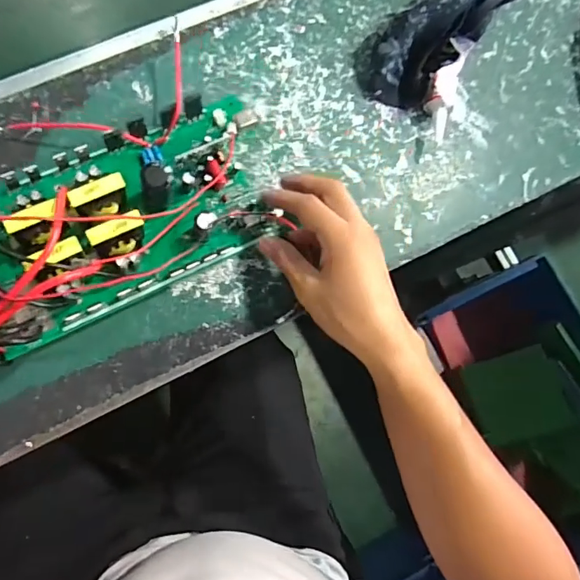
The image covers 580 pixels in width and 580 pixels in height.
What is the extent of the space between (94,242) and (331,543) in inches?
16.90

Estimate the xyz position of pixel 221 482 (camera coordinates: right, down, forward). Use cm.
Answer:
(-7.8, 21.2, 49.7)

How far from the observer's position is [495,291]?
1047 millimetres

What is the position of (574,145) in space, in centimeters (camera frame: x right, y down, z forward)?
(25.6, -13.2, 47.6)

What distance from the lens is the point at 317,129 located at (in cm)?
42.3

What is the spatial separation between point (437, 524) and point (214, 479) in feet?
0.778

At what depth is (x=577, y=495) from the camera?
96.7 cm

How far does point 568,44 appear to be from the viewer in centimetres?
49.9

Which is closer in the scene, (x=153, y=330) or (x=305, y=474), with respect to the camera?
(x=153, y=330)

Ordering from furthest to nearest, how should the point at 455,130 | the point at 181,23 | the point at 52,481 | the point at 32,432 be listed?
the point at 52,481 > the point at 455,130 > the point at 181,23 > the point at 32,432

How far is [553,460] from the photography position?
985 mm

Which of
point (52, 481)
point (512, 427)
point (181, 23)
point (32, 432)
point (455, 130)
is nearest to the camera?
point (32, 432)

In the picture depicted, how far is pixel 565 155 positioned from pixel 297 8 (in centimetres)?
28.0

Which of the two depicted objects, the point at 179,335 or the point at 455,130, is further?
the point at 455,130

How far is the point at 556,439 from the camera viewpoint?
3.232 feet

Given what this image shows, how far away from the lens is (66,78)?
1.244 feet

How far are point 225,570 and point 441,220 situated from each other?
34.8 centimetres

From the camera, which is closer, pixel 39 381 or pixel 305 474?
pixel 39 381

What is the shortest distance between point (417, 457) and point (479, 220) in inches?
8.58

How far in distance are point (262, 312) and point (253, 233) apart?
0.219 ft

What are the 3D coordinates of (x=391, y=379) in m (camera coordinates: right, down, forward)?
(0.067, 0.064, 0.337)

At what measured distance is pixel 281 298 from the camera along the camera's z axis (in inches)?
15.39

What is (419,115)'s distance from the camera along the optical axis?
1.471 feet
